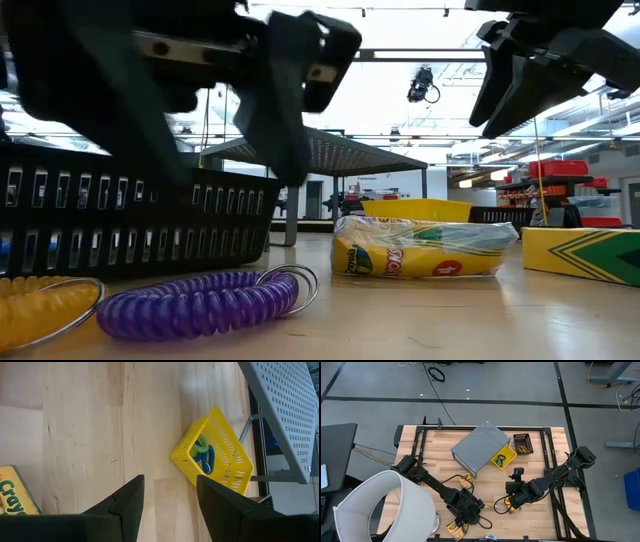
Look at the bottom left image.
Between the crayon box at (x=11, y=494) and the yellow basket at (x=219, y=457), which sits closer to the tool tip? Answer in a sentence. The hand is nearer to either the crayon box at (x=11, y=494) or the yellow basket at (x=219, y=457), and that one is the crayon box.
